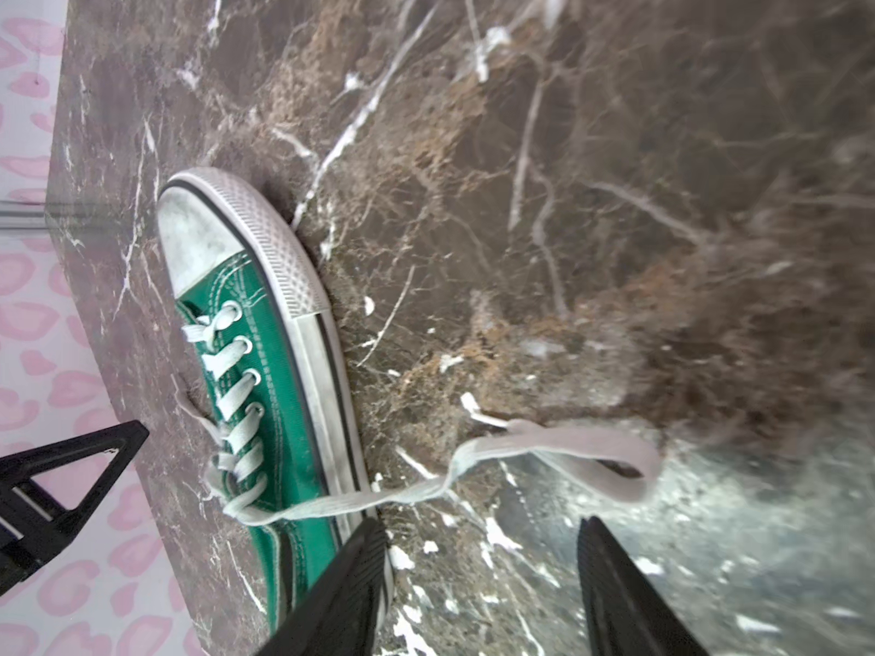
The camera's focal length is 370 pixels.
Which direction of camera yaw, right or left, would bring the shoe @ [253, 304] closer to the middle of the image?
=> left
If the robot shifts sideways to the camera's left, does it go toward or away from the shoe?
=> toward
